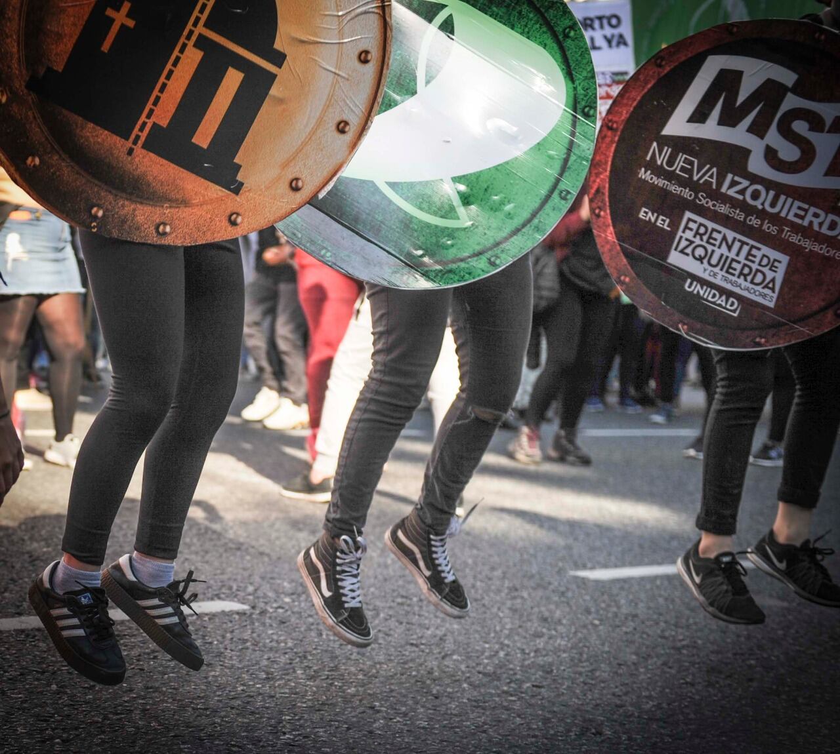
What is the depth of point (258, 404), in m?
7.656
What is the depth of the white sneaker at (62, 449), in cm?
505.1
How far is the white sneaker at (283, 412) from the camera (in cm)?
746.1
